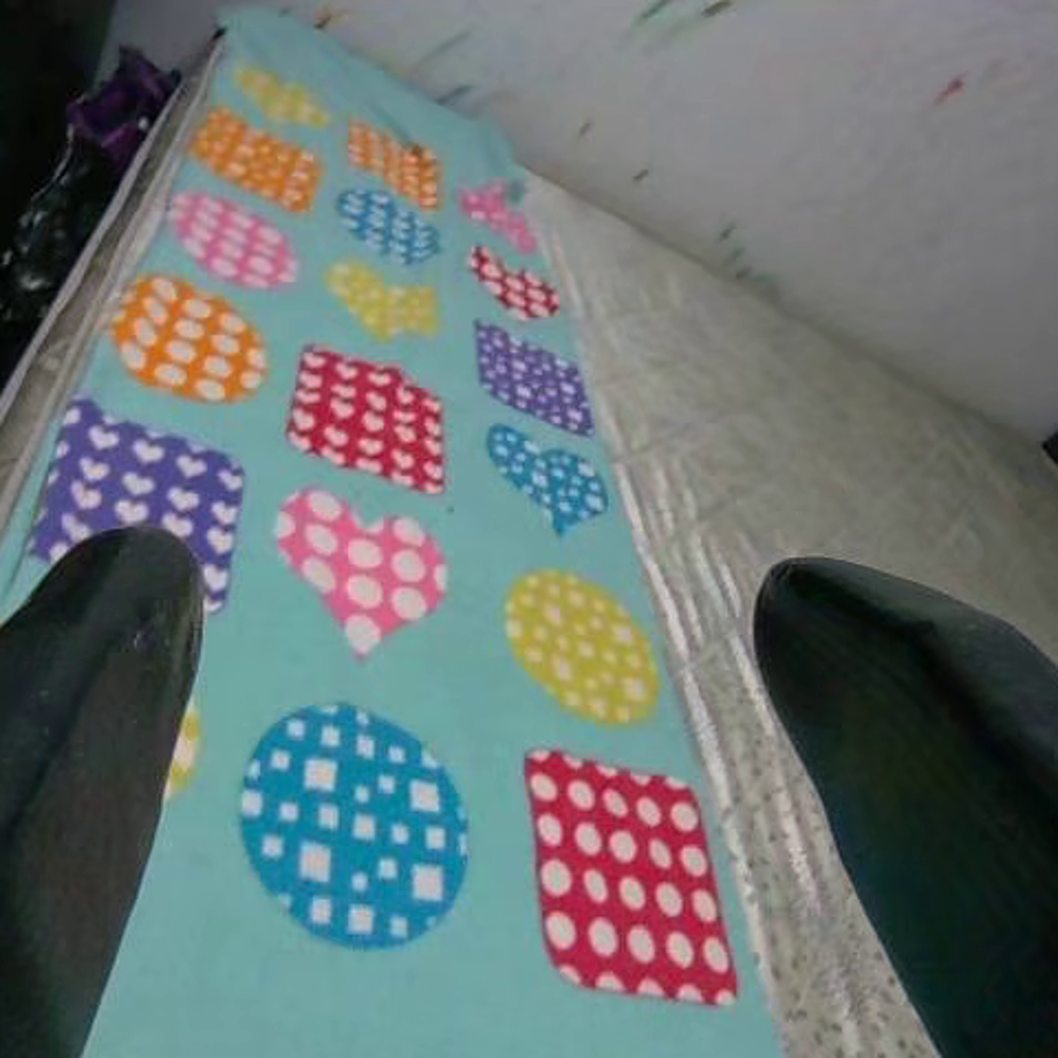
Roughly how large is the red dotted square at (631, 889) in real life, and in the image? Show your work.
True size ≈ 13.6 cm
Edge pixels: (619, 770), (643, 996)
Apparent size = √((643 - 619)² + (996 - 770)²) = 227 px
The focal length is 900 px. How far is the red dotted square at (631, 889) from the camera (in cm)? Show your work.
Distance = focal length · true size / apparent size = 900 · 13.6 / 227 = 53.9 cm
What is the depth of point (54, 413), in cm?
54.5
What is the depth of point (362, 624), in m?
0.563
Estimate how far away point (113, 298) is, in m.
0.642
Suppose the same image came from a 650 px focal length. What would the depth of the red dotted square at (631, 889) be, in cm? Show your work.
Distance = focal length · true size / apparent size = 650 · 13.6 / 227 = 38.9 cm
